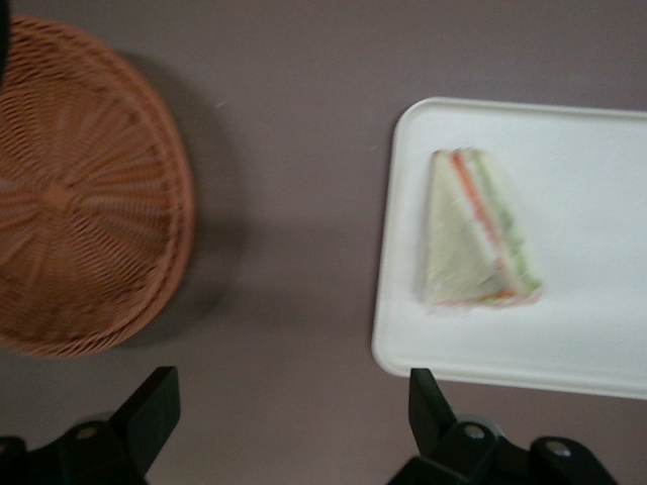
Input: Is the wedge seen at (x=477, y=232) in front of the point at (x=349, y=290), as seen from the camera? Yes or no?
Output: yes
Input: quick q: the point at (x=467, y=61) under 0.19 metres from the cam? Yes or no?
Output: no
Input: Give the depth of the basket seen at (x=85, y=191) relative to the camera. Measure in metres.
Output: 0.374 metres
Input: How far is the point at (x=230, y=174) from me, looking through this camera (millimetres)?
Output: 377 millimetres
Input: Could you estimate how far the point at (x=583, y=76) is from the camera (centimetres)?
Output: 34.2 centimetres
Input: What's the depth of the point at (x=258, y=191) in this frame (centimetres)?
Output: 37.9 centimetres
